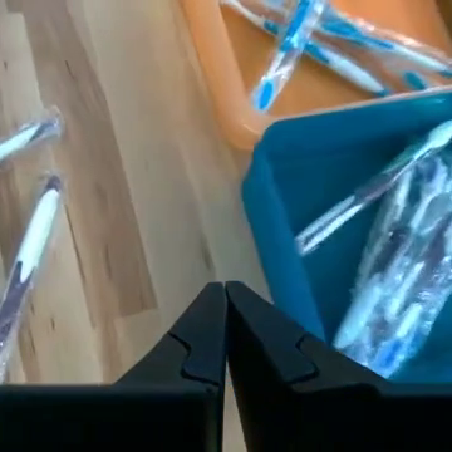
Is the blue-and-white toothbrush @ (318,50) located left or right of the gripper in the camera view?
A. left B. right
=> B.
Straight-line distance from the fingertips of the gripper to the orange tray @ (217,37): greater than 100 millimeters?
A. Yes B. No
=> A.
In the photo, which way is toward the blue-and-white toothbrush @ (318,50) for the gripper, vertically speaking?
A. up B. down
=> A.
